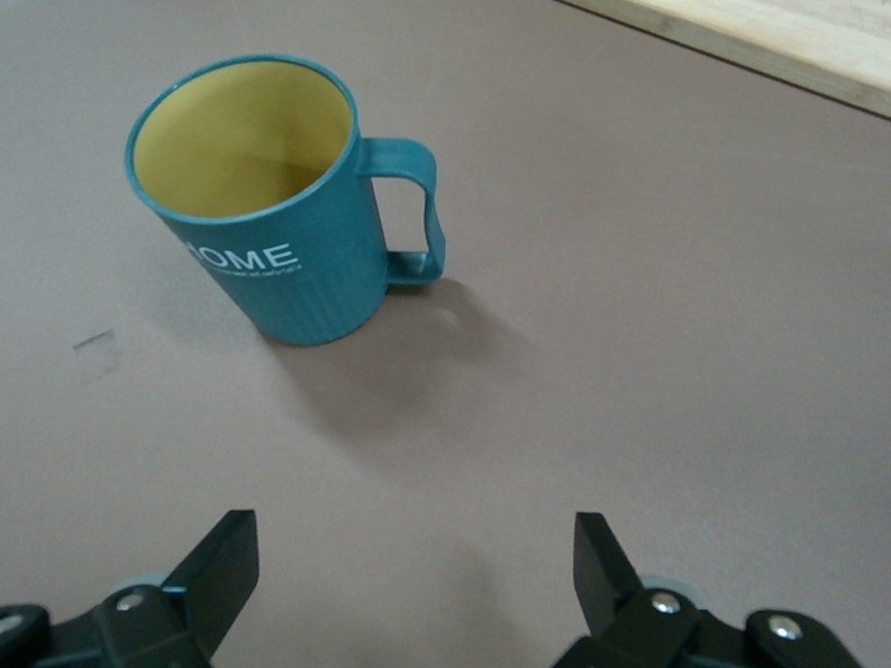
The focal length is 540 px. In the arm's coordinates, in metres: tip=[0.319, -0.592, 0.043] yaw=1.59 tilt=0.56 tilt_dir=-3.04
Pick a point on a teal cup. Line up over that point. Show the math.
Teal cup: pixel (248, 156)
Where the gripper would land: (432, 559)
Gap right in the image ≈ -0.077 m
Gap up in the image ≈ 0.166 m
Image right, in the arm's axes = (cos(yaw), sin(yaw)) = (cos(1.59), sin(1.59)) = (-0.019, 1.000)
Image up, in the arm's axes = (-sin(yaw), cos(yaw)) = (-1.000, -0.019)
Move = gap right * image right + gap up * image up = -0.077 * (-0.019, 1.000) + 0.166 * (-1.000, -0.019) = (-0.165, -0.080) m
Goal = tip + move = (0.319, -0.592) + (-0.165, -0.080) = (0.154, -0.672) m
Length of the move = sqrt((-0.165)^2 + (-0.080)^2) = 0.183 m
Lined up before the move (within 0.02 m)? 0.183 >= 0.02, so no
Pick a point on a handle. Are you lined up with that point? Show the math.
Handle: pixel (387, 159)
Where the gripper would land: (432, 559)
Gap right in the image ≈ -0.008 m
Gap up in the image ≈ 0.128 m
Image right, in the arm's axes = (cos(yaw), sin(yaw)) = (cos(1.59), sin(1.59)) = (-0.019, 1.000)
Image up, in the arm's axes = (-sin(yaw), cos(yaw)) = (-1.000, -0.019)
Move = gap right * image right + gap up * image up = -0.008 * (-0.019, 1.000) + 0.128 * (-1.000, -0.019) = (-0.128, -0.010) m
Goal = tip + move = (0.319, -0.592) + (-0.128, -0.010) = (0.191, -0.602) m
Length of the move = sqrt((-0.128)^2 + (-0.010)^2) = 0.128 m
Lined up (within 0.02 m)? 0.128 >= 0.02, so no
